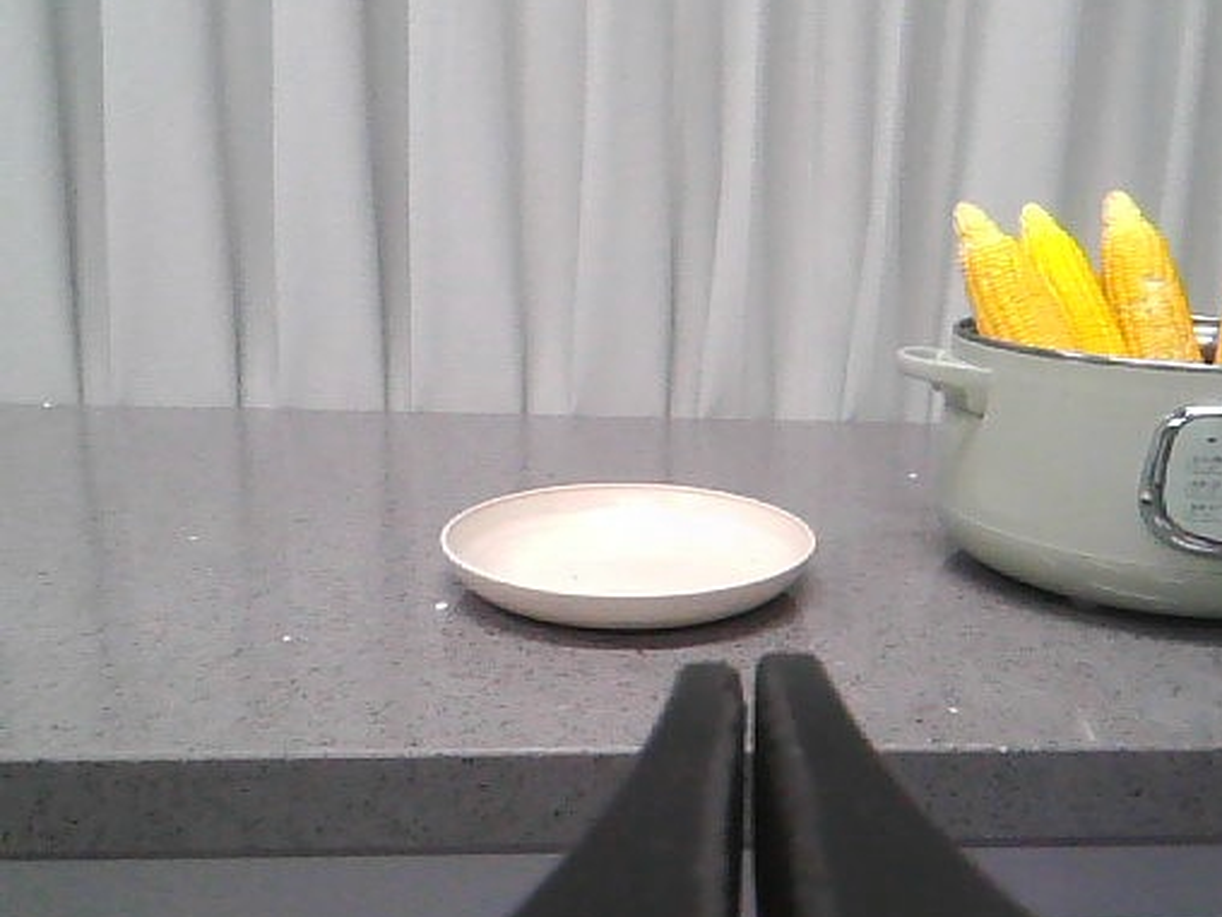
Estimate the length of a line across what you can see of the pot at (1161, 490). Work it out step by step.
True size ≈ 12.7 cm
Edges: (1158, 613), (1165, 363)
Size in pixels = √((1165 - 1158)² + (613 - 363)²) = 250 px
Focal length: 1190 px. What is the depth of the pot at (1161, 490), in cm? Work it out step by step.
Depth = focal length · true size / size in pixels = 1190 · 12.7 / 250 = 60.5 cm
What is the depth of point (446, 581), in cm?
62.9
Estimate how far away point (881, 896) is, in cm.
7.6
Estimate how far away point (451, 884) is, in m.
0.463
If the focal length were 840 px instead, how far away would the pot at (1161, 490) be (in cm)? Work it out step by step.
Depth = focal length · true size / size in pixels = 840 · 12.7 / 250 = 42.7 cm
